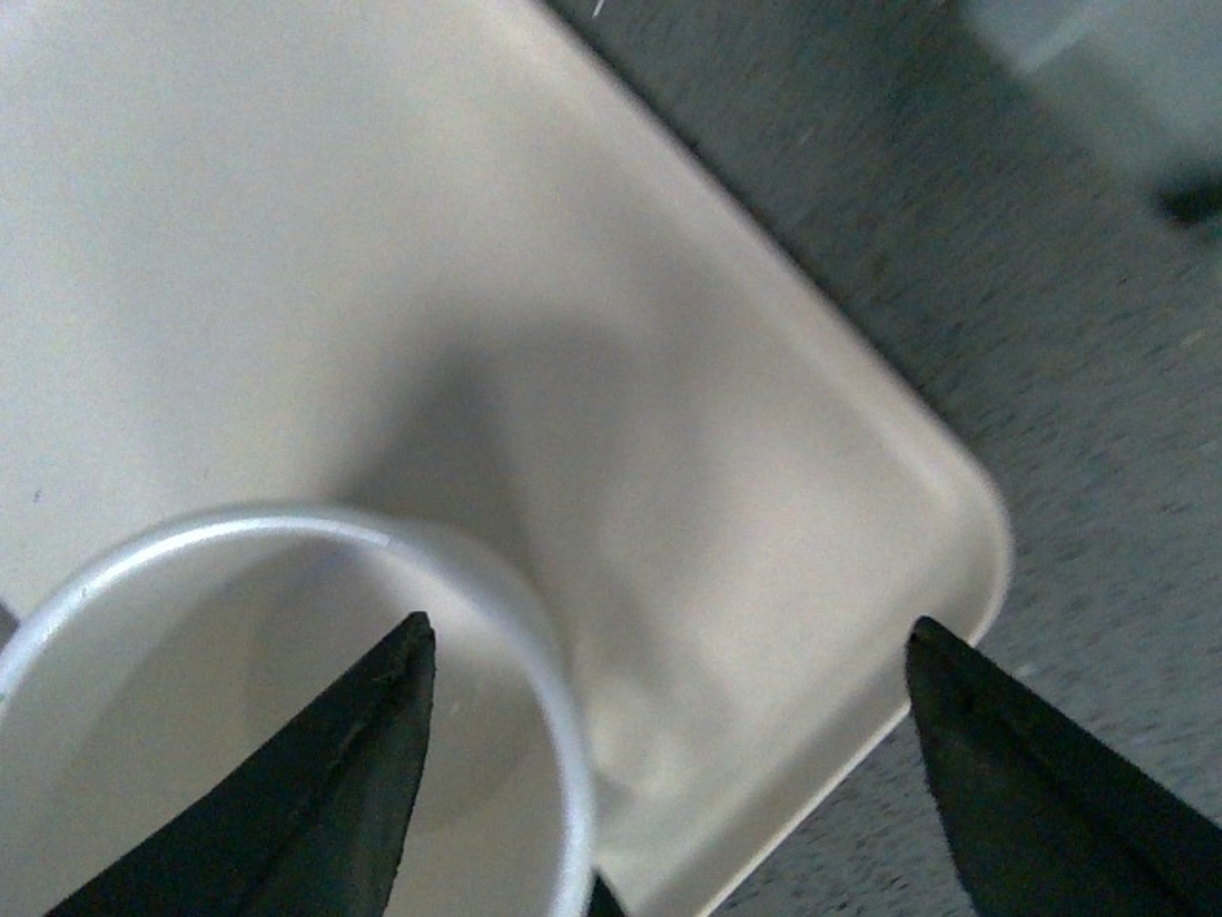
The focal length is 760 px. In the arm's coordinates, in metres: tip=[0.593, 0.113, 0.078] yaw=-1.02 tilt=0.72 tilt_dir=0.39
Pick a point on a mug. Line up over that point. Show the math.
Mug: at (316, 593)
Going straight down, the gripper lands at: (585, 623)
Gap right in the image ≈ -0.067 m
Gap up in the image ≈ 0.006 m
Image right, in the arm's axes = (cos(yaw), sin(yaw)) = (cos(-1.02), sin(-1.02)) = (0.523, -0.852)
Image up, in the arm's axes = (-sin(yaw), cos(yaw)) = (0.852, 0.523)
Move = gap right × image right + gap up × image up = -0.067 × (0.523, -0.852) + 0.006 × (0.852, 0.523) = (-0.030, 0.060) m
Target = tip + move = (0.593, 0.113) + (-0.030, 0.060) = (0.563, 0.173) m
Length of the move = √((-0.030)² + 0.060²) = 0.067 m
Lined up already (within 0.02 m)? 0.067 ≥ 0.02, so no
